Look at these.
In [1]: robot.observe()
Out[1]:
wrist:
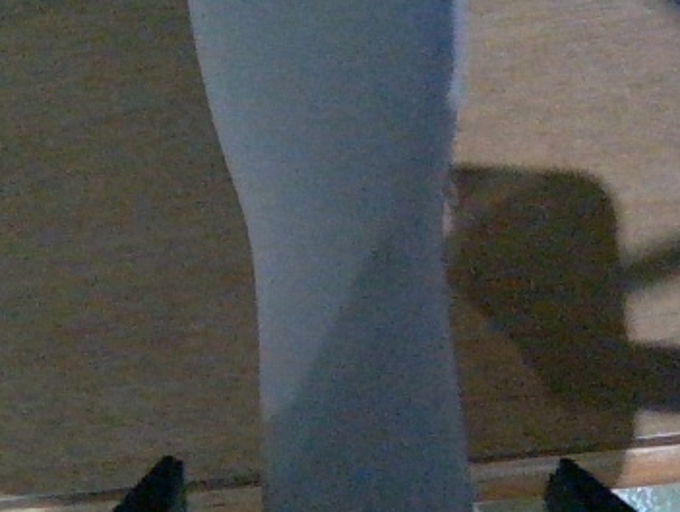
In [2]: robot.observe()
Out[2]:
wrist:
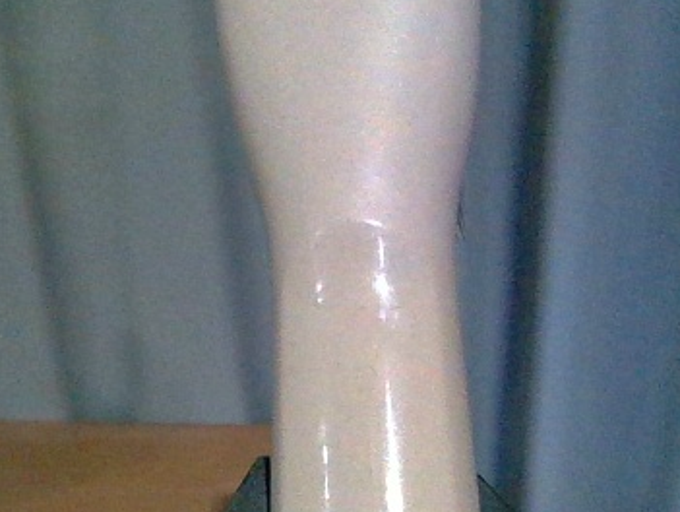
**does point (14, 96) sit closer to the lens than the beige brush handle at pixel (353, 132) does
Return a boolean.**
False

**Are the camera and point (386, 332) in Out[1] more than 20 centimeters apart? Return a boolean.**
False

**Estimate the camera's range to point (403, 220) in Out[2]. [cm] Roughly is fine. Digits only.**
9

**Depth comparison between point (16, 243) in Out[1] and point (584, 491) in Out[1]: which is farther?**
point (16, 243) in Out[1]

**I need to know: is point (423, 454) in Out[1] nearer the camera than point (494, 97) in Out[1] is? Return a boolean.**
True

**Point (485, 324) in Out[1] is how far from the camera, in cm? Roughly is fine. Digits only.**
14

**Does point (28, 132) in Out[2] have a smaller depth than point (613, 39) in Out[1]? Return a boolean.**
False

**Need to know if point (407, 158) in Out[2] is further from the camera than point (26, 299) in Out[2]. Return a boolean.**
False

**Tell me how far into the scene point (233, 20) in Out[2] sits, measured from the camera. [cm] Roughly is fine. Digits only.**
10

